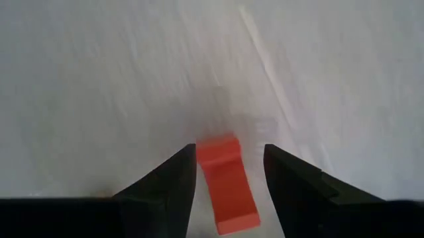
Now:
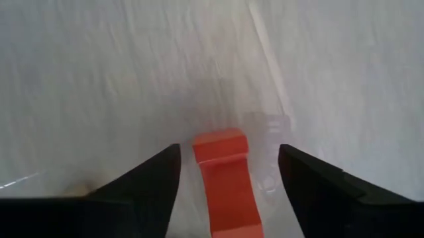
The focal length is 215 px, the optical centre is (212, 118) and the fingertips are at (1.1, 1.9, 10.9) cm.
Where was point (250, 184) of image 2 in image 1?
[246, 180]
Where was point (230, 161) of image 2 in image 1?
[227, 161]
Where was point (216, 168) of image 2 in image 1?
[215, 168]
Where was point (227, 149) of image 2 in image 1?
[224, 151]
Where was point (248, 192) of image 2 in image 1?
[244, 186]
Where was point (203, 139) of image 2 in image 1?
[202, 143]
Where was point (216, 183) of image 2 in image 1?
[217, 180]
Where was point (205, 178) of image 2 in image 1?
[207, 177]
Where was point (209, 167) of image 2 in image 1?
[210, 168]
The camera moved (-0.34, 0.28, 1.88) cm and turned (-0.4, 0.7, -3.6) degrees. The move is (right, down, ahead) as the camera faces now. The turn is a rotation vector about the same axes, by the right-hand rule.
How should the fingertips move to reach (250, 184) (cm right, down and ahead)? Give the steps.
Match in image 1: (246, 180)
Lens distortion: small
Corrected for the turn = (246, 180) rotated by (0.4, -0.7, 3.6) degrees = (239, 180)
Parallax in x = 239 - 250 = -11 px
Pixels from centre = 239 - 212 = 27 px
Depth = (focal length * move right - pixels from centre * move ahead) / parallax = (215 * (-0.34) - 27 * 1.88) / (-11) = (-73.1 - 50.76) / (-11) = -123.86 / (-11) = 11.3 cm
Right of the camera = (x - centre x) * depth / focal length = (250 - 212) * 11.3 / 215 = 2.0 cm
Down from the camera = (y - centre y) * depth / focal length = (184 - 118) * 11.3 / 215 = 3.5 cm
Offset = (right, down, depth) - fingertips = (2.0, 3.5, 11.3) - (1.1, 1.9, 10.9) = (0.9, 1.6, 0.4) cm
If I closed now, would that point be between the fingertips? maybe
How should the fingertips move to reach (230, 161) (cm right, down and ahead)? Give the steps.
Match in image 1: (227, 161)
Lens distortion: small
Corrected for the turn = (227, 161) rotated by (0.4, -0.7, 3.6) degrees = (222, 160)
Parallax in x = 222 - 230 = -8 px, too small to triangulate
Estimated depth: about 12.2 cm
Right of the camera = (x - centre x) * depth / focal length = (230 - 212) * 12.2 / 215 = 1.0 cm
Down from the camera = (y - centre y) * depth / focal length = (161 - 118) * 12.2 / 215 = 2.4 cm
Offset = (right, down, depth) - fingertips = (1.0, 2.4, 12.2) - (1.1, 1.9, 10.9) = (-0.1, 0.5, 1.3) cm
If I closed now, would that point be between the fingertips? maybe
